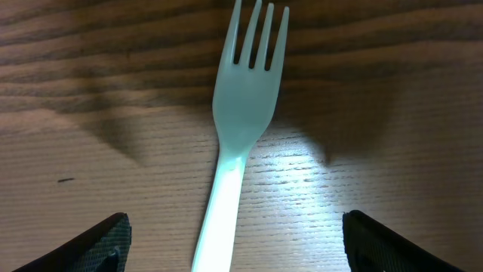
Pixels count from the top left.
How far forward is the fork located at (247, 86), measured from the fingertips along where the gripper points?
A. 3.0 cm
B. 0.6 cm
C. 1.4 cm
A. 3.0 cm

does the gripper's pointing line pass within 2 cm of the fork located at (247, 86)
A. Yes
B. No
B. No

